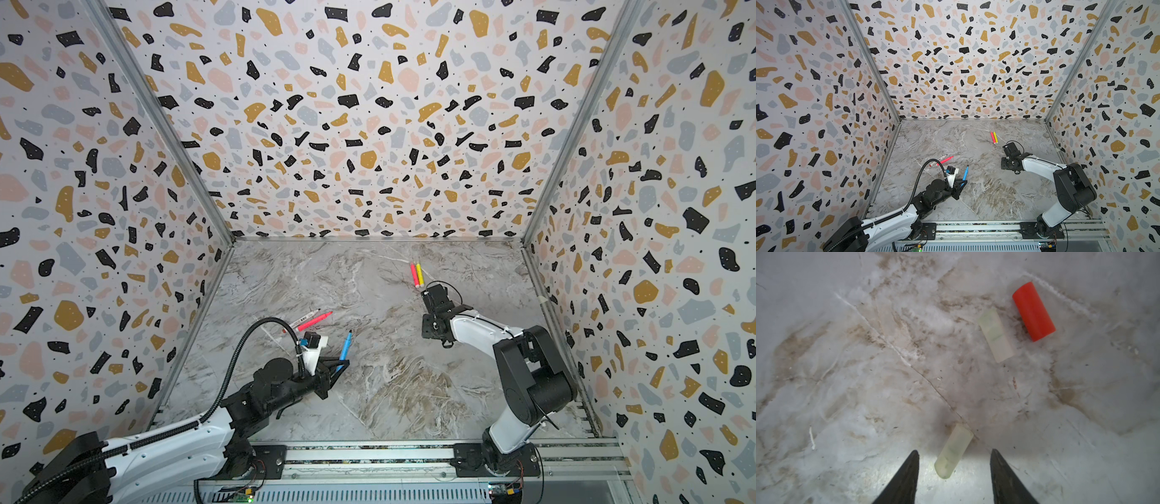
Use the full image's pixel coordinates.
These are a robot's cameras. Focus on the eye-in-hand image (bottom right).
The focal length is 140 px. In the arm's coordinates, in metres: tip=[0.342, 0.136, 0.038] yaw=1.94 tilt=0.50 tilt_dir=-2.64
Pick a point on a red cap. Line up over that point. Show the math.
Red cap: at (1034, 311)
Going straight down, the gripper lands at: (955, 442)
Gap right in the picture ≈ 0.058 m
Gap up in the picture ≈ 0.094 m
Picture right, in the arm's axes = (cos(yaw), sin(yaw)) = (cos(1.94), sin(1.94)) = (-0.361, 0.933)
Picture up, in the arm's axes = (-sin(yaw), cos(yaw)) = (-0.933, -0.361)
Move = gap right × picture right + gap up × picture up = 0.058 × (-0.361, 0.933) + 0.094 × (-0.933, -0.361) = (-0.109, 0.020) m
Target = tip + move = (0.342, 0.136) + (-0.109, 0.020) = (0.233, 0.156) m
Distance to move = √((-0.109)² + 0.020²) = 0.111 m
Already lined up (within 0.02 m)? 0.111 ≥ 0.02, so no
